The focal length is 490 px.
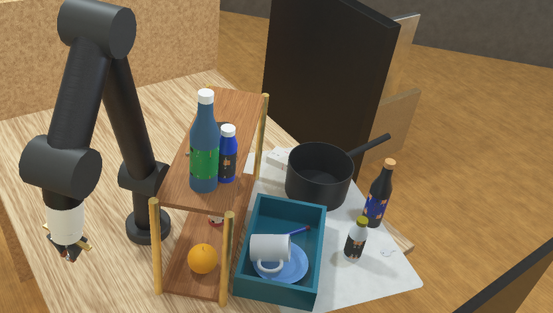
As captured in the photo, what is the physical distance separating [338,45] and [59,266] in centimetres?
162.3

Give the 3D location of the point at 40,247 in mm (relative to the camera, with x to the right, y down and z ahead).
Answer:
(-606, 234, 1266)

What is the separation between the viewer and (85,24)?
82.0 cm

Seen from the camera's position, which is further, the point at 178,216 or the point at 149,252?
the point at 178,216

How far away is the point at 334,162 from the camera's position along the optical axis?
1.58 meters

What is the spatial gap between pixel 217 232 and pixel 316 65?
1.41 m

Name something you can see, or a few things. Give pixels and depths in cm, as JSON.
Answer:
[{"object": "bottle", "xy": [227, 154], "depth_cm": 102.4}, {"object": "box", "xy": [278, 158], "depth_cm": 161.2}]

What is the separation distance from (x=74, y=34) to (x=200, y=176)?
0.36 metres

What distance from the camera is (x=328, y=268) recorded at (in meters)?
1.32

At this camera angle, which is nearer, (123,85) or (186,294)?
(123,85)

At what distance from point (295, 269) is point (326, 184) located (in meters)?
0.26

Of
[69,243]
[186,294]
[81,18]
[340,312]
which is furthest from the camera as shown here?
[340,312]

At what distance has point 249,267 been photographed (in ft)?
4.23

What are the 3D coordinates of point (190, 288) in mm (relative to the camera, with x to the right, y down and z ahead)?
(-209, 322, 1208)

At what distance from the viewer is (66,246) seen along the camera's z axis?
92.7cm

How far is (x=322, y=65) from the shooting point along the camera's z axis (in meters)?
2.50

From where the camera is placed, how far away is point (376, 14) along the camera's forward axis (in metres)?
2.17

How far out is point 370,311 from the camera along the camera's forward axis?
7.193 feet
